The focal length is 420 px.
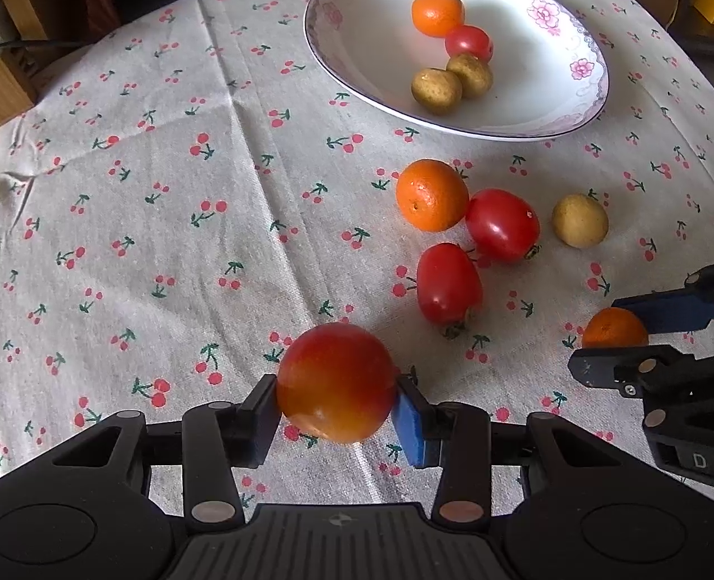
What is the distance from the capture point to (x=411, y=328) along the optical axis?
0.593 feet

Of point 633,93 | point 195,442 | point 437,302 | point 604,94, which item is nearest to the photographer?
point 195,442

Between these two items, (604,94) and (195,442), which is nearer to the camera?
(195,442)

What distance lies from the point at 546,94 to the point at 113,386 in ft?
0.93

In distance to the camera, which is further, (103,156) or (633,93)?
(633,93)

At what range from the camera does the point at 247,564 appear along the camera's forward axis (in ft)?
0.16

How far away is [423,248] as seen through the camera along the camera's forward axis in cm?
19.4

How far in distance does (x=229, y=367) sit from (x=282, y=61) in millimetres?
189

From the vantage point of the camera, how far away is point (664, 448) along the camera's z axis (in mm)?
93

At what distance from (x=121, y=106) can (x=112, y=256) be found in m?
0.11

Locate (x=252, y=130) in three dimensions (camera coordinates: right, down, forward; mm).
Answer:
(-57, -87, 215)

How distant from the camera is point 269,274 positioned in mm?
187

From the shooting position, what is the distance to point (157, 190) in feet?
0.66

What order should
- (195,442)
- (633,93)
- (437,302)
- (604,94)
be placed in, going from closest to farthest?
(195,442), (437,302), (604,94), (633,93)

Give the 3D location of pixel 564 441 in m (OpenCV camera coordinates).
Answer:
(0.048, 0.035, 0.085)

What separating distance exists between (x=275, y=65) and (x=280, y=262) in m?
0.14

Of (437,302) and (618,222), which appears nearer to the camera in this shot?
(437,302)

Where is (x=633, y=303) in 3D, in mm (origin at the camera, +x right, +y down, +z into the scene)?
(126, 6, 162)

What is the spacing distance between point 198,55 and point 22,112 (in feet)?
0.50

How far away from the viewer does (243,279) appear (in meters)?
0.18

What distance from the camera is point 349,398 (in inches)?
5.09

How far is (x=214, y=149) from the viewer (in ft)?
0.69

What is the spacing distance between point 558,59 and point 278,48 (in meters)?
0.18
